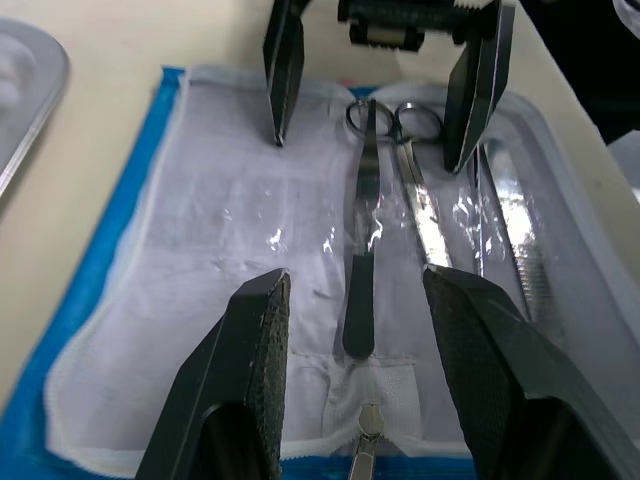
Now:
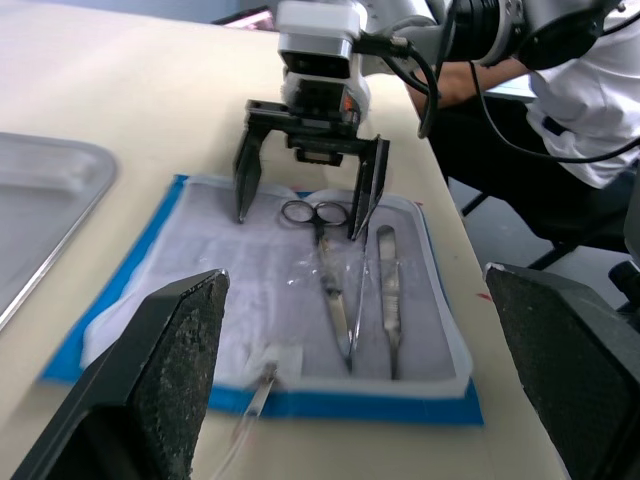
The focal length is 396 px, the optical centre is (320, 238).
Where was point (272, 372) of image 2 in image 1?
[373, 420]
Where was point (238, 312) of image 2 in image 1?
[299, 309]
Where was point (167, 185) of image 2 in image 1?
[153, 86]
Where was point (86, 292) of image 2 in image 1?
[47, 286]
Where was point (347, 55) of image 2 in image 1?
out of view
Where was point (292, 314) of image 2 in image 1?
[384, 307]
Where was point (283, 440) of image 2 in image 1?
out of view
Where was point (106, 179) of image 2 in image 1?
[53, 81]
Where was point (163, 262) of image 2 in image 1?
[164, 223]
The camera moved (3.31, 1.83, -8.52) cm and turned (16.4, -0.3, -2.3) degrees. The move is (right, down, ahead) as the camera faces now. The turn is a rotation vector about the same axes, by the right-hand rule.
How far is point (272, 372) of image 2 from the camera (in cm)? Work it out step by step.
Match in image 1: (373, 420)
Lens distortion: small
With the camera's turn undone = (373, 420) rotated by (-16.4, 0.3, 2.3) degrees = (375, 586)
Parallax in y = 586 − 372 = 214 px
Pixels from centre = 586 − 238 = 348 px
Depth = (focal length × move down − pixels from centre × move ahead) / parallax = (396 × 1.83 − 348 × (-8.52)) / 214 = (724.68 − (-2964.96)) / 214 = 3689.64 / 214 = 17.2 cm
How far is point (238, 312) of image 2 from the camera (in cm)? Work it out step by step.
Match in image 1: (299, 309)
Lens distortion: small
With the camera's turn undone = (299, 309) rotated by (-16.4, 0.3, 2.3) degrees = (294, 435)
Parallax in y = 435 − 312 = 123 px
Pixels from centre = 435 − 238 = 197 px
Depth = (focal length × move down − pixels from centre × move ahead) / parallax = (396 × 1.83 − 197 × (-8.52)) / 123 = (724.68 − (-1678.44)) / 123 = 2403.12 / 123 = 19.5 cm
